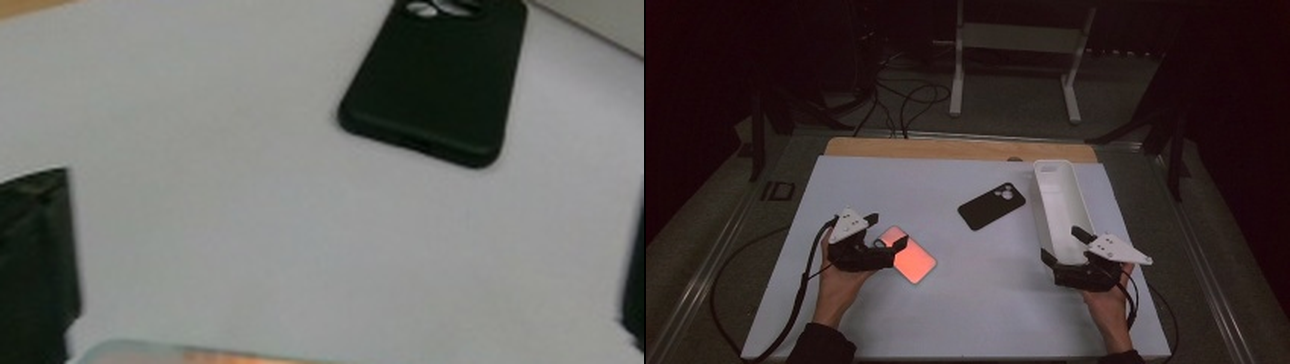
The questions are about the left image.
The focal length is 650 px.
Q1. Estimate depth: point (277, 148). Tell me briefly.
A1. About 28.9 centimeters.

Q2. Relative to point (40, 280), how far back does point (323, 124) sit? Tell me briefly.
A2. Close to 22.4 centimeters.

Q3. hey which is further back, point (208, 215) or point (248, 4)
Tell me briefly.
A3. Point (248, 4) is the farther one.

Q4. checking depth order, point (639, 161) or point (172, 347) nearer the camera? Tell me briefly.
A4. Point (172, 347) is nearer.

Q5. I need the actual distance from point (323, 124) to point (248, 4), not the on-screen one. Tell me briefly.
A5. Best guess: 11.6 centimeters.

